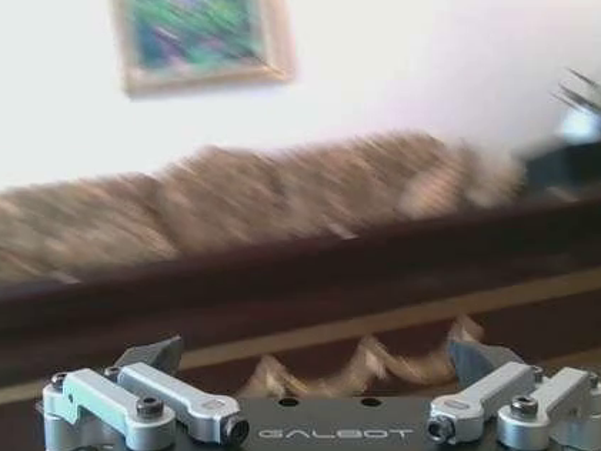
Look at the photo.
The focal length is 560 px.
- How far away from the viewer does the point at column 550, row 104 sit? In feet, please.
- I'd estimate 9.7 feet.
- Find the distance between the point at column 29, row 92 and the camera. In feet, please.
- The depth is 8.3 feet.
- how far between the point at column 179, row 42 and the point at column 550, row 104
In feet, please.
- Roughly 6.4 feet.
